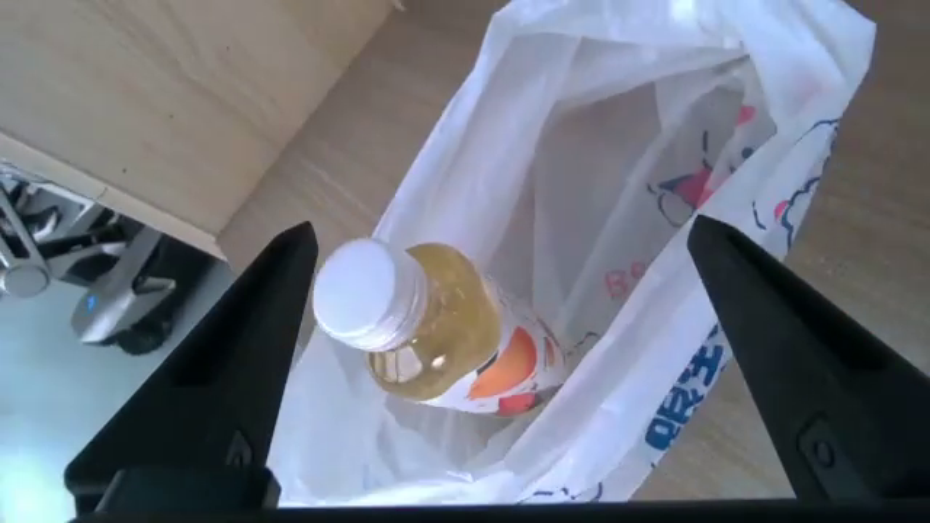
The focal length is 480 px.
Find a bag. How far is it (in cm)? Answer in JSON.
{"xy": [644, 111], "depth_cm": 32.1}
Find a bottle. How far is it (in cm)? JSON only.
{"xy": [467, 355], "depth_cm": 18.3}
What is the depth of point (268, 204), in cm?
50.7
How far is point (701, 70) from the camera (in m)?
0.30
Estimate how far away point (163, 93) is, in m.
0.41
